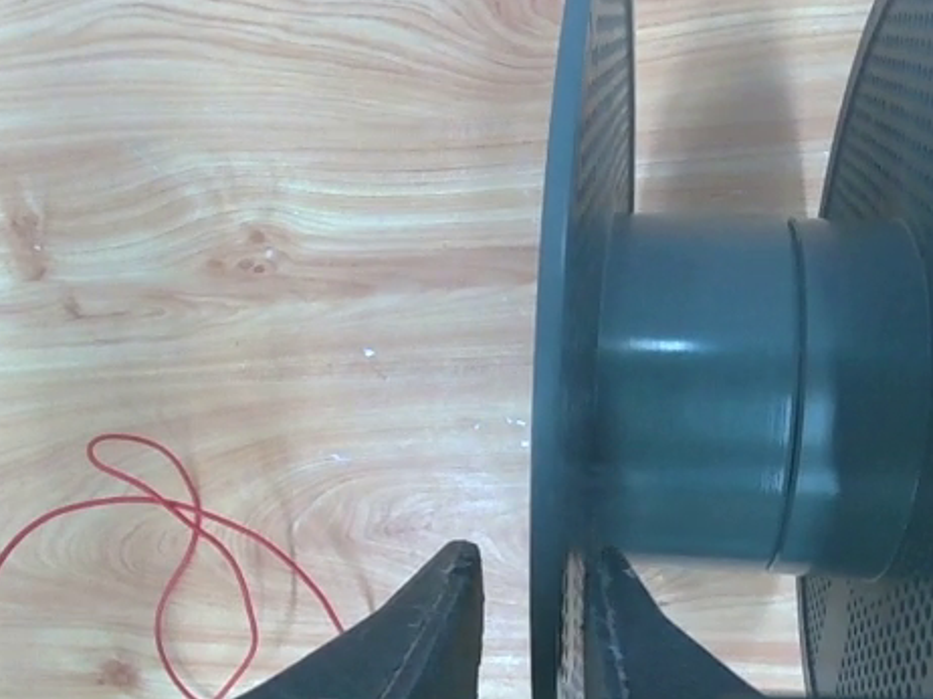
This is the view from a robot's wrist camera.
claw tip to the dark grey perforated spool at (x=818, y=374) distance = 6.2 centimetres
